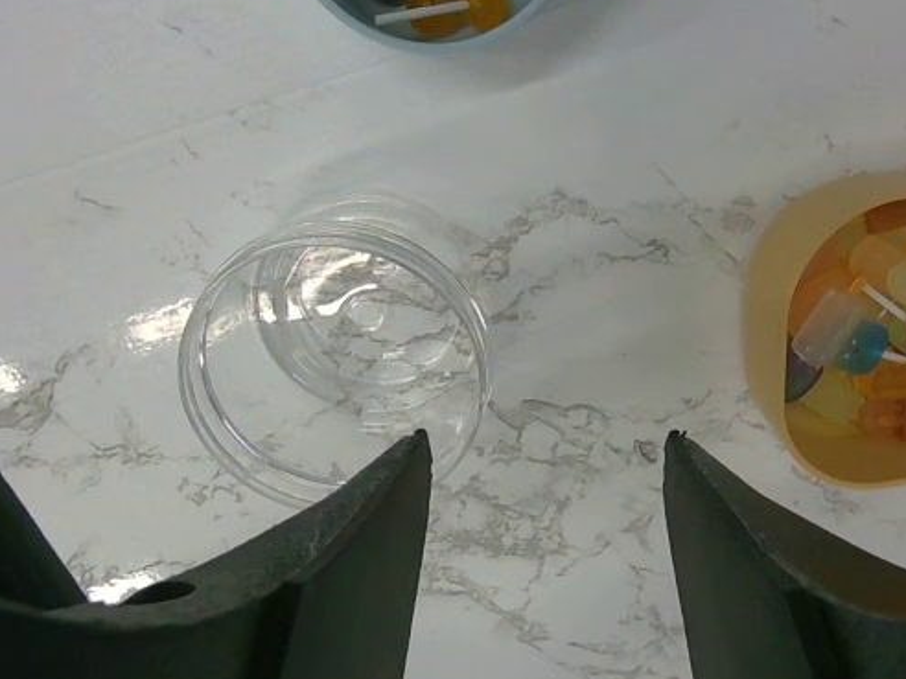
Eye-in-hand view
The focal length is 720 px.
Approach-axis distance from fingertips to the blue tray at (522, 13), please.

That'd be 116 mm.

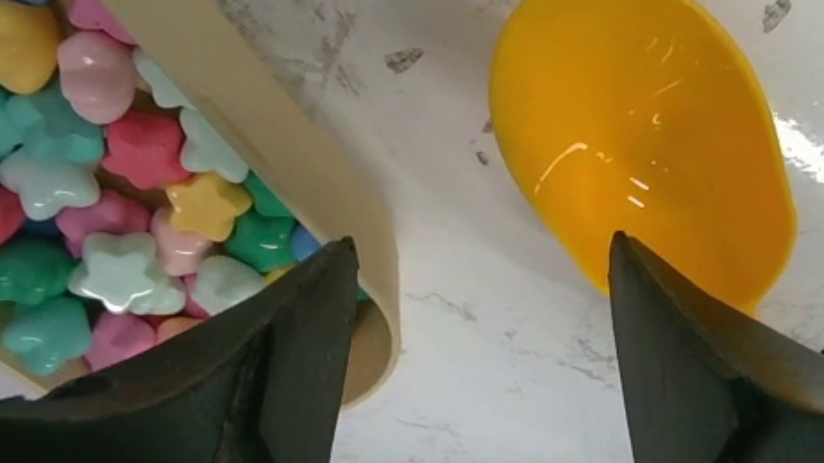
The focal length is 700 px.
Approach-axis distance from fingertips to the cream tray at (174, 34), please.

That'd be 33 mm.

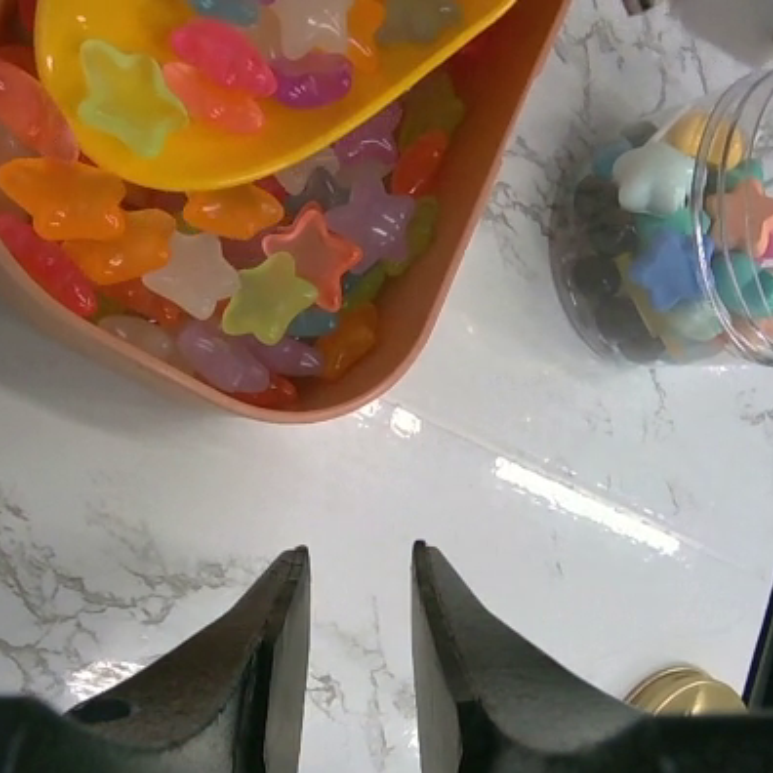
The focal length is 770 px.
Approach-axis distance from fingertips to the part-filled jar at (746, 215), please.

That'd be 122 mm.

